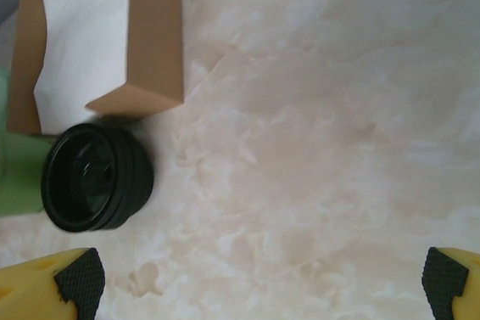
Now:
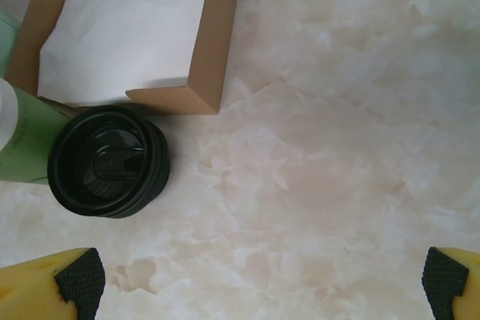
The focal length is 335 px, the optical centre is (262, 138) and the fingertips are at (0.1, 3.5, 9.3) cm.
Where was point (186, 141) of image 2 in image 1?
[162, 139]
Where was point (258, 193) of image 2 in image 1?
[230, 175]
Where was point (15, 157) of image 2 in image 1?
[7, 193]
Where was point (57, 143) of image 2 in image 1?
[45, 171]
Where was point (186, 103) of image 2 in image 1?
[142, 101]
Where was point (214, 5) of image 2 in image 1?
out of view
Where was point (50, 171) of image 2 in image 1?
[44, 197]
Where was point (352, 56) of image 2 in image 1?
out of view
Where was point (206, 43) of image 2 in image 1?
[142, 37]
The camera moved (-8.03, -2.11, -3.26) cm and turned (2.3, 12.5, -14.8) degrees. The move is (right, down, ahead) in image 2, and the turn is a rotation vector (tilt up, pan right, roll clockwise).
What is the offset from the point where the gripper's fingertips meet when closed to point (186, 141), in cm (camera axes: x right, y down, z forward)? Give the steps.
Match in image 1: (162, 139)
Lens distortion: small
With the camera's turn undone = (162, 139) rotated by (-2.3, -12.5, 14.8) degrees = (78, 115)
Parallax in x = 78 - 186 = -108 px
Pixels from centre = 78 - 262 = -184 px
Depth = (focal length * move right - pixels from centre * move ahead) / parallax = (335 * (-8.03) - (-184) * (-3.26)) / (-108) = (-2690.05 - 599.84) / (-108) = -3289.89 / (-108) = 30.5 cm
Right of the camera = (x - centre x) * depth / focal length = (186 - 262) * 30.5 / 335 = -6.9 cm
Down from the camera = (y - centre y) * depth / focal length = (141 - 138) * 30.5 / 335 = 0.3 cm
Offset = (right, down, depth) - fingertips = (-6.9, 0.3, 30.5) - (0.1, 3.5, 9.3) = (-7.0, -3.2, 21.2) cm
Between the fingers? no
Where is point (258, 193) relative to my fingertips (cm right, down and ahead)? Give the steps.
Match in image 1: (230, 175)
Lens distortion: small
With the camera's turn undone = (230, 175) rotated by (-2.3, -12.5, 14.8) degrees = (143, 171)
Parallax in x = 143 - 258 = -115 px
Pixels from centre = 143 - 262 = -119 px
Depth = (focal length * move right - pixels from centre * move ahead) / parallax = (335 * (-8.03) - (-119) * (-3.26)) / (-115) = (-2690.05 - 387.94) / (-115) = -3077.99 / (-115) = 26.8 cm
Right of the camera = (x - centre x) * depth / focal length = (258 - 262) * 26.8 / 335 = -0.3 cm
Down from the camera = (y - centre y) * depth / focal length = (193 - 138) * 26.8 / 335 = 4.4 cm
Offset = (right, down, depth) - fingertips = (-0.3, 4.4, 26.8) - (0.1, 3.5, 9.3) = (-0.4, 0.9, 17.5) cm
Between the fingers? no
